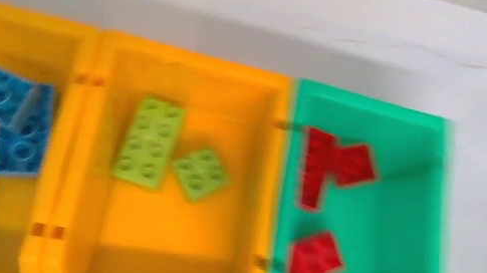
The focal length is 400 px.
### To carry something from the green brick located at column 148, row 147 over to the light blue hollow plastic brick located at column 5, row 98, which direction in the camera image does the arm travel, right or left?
left

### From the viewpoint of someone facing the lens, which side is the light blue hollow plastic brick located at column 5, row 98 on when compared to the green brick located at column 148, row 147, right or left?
right

